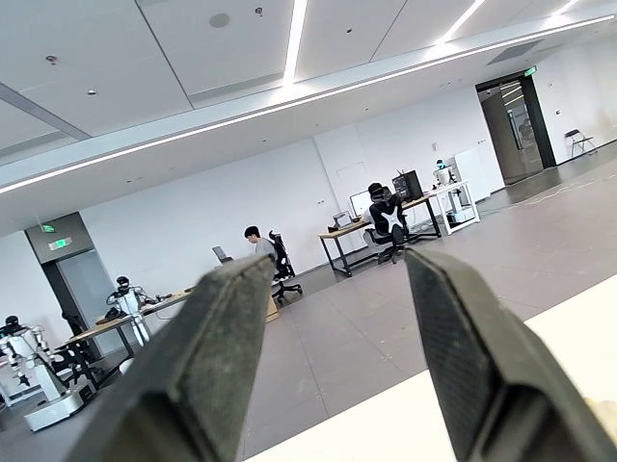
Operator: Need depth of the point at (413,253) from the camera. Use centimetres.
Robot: 8.9 centimetres
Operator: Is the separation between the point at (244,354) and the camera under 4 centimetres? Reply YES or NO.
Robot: NO
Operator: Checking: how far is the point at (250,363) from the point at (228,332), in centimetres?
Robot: 1.4 centimetres
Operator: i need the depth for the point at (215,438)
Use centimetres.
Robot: 6.2 centimetres
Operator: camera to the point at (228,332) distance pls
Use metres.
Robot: 0.066 metres
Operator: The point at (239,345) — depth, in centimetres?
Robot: 7.1 centimetres
